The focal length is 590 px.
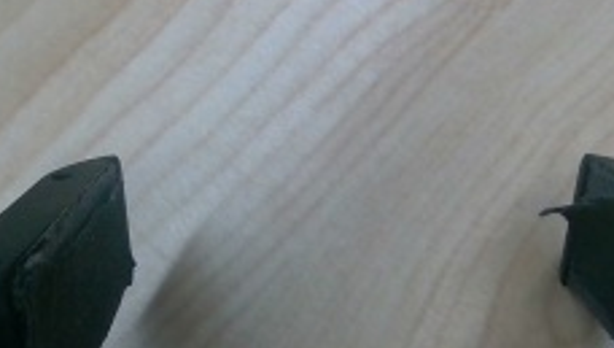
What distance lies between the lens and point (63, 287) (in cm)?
7.3

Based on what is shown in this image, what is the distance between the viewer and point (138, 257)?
11.2 cm

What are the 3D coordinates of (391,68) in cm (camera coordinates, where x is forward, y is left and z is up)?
(12.1, -1.7, 2.1)

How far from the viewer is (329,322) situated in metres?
0.104

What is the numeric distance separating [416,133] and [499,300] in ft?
0.116

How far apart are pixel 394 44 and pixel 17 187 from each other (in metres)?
0.083

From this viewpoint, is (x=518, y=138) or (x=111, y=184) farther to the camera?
(x=518, y=138)

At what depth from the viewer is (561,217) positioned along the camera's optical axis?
10.8 centimetres

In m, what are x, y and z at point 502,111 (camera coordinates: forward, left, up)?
(0.116, -0.039, 0.012)

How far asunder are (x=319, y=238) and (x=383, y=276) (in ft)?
0.046

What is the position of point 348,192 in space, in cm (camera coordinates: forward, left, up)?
(11.3, -0.8, -0.4)

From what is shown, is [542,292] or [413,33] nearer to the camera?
[542,292]

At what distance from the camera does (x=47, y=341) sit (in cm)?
6.8

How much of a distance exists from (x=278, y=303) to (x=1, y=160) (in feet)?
0.218

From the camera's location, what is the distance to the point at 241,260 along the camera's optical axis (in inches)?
4.33

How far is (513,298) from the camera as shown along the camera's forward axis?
0.338ft

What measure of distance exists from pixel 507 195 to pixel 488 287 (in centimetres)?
1.8

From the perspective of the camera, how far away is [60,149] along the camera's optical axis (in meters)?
0.122

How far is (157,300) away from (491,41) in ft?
0.277

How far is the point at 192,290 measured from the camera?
10.9 cm

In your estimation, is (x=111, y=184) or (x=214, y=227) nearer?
(x=111, y=184)
